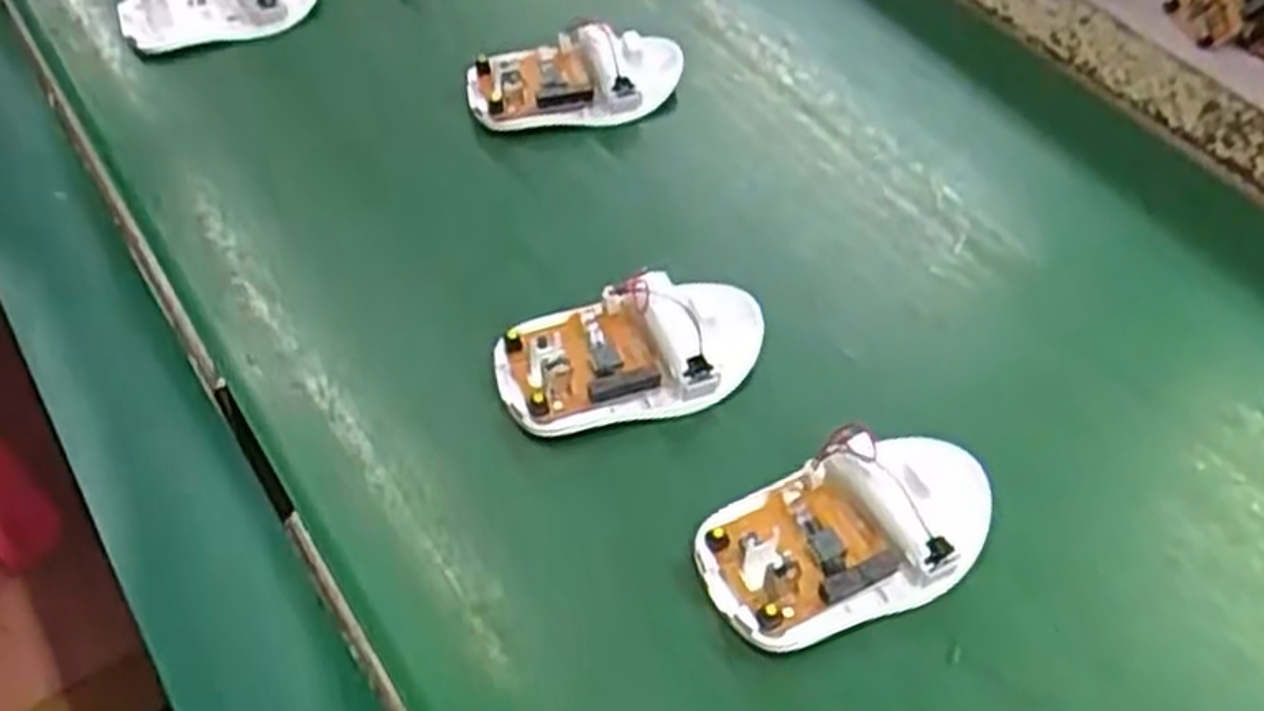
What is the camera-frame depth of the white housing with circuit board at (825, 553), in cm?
36.3
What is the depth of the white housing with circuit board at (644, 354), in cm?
41.1
